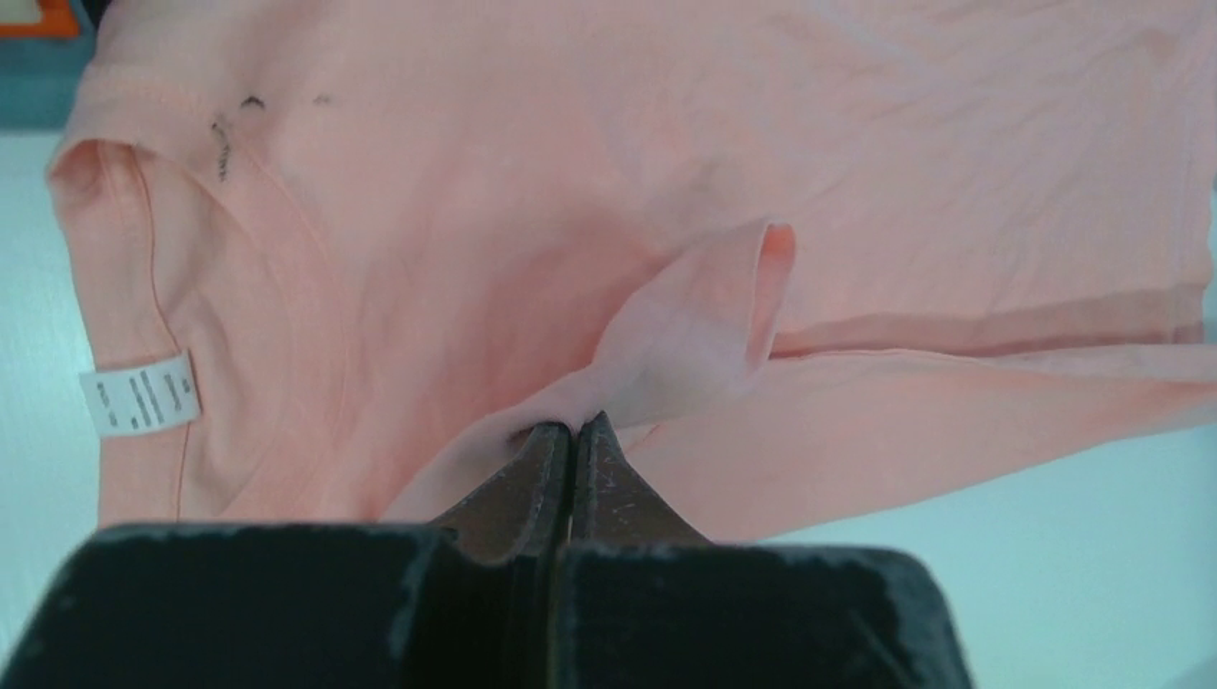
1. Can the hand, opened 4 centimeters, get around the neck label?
Yes.
